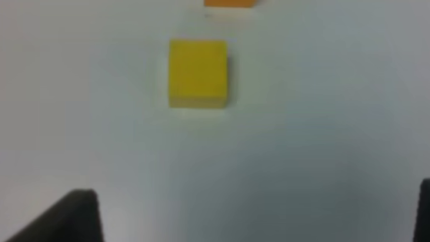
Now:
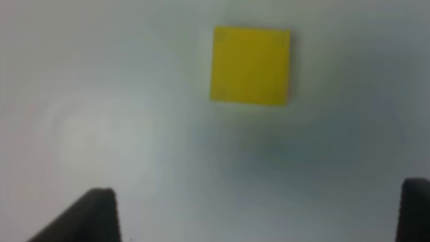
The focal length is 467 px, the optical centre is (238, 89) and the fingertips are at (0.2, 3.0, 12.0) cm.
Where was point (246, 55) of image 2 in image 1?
[194, 59]
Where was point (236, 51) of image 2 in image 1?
[187, 57]
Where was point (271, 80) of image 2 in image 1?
[215, 77]
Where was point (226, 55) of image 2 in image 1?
[179, 60]
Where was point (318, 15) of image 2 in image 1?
[249, 40]
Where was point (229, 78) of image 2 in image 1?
[182, 77]
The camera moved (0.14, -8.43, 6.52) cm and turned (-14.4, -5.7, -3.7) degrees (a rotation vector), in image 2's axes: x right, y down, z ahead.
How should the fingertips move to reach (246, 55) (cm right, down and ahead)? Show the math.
In image 1: (194, 59)
Lens distortion: small
With the camera's turn undone = (194, 59) rotated by (14.4, 5.7, 3.7) degrees = (246, -64)
Shift in y = -64 − 55 = -119 px
Pixels from centre = -64 − 89 = -153 px
Depth = (focal length × move down − pixels from centre × move ahead) ÷ shift = (467 × (-8.43) − (-153) × 6.52) ÷ (-119) = (-3936.81 − (-997.56)) ÷ (-119) = -2939.25 ÷ (-119) = 24.7 cm
Right of the camera = (x − centre x) × depth ÷ focal length = (246 − 238) × 24.7 ÷ 467 = 0.4 cm
Down from the camera = (y − centre y) × depth ÷ focal length = (55 − 89) × 24.7 ÷ 467 = -1.8 cm
Offset = (right, down, depth) − fingertips = (0.4, -1.8, 24.7) − (0.2, 3.0, 12.0) = (0.2, -4.8, 12.7) cm
Between the fingers? no
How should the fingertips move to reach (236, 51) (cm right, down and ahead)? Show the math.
In image 1: (187, 57)
Lens distortion: small
With the camera's turn undone = (187, 57) rotated by (14.4, 5.7, 3.7) degrees = (239, -67)
Shift in y = -67 − 51 = -118 px
Pixels from centre = -67 − 89 = -156 px
Depth = (focal length × move down − pixels from centre × move ahead) ÷ shift = (467 × (-8.43) − (-156) × 6.52) ÷ (-118) = (-3936.81 − (-1017.12)) ÷ (-118) = -2919.69 ÷ (-118) = 24.7 cm
Right of the camera = (x − centre x) × depth ÷ focal length = (236 − 238) × 24.7 ÷ 467 = -0.1 cm
Down from the camera = (y − centre y) × depth ÷ focal length = (51 − 89) × 24.7 ÷ 467 = -2.0 cm
Offset = (right, down, depth) − fingertips = (-0.1, -2.0, 24.7) − (0.2, 3.0, 12.0) = (-0.3, -5.0, 12.7) cm
Between the fingers? no
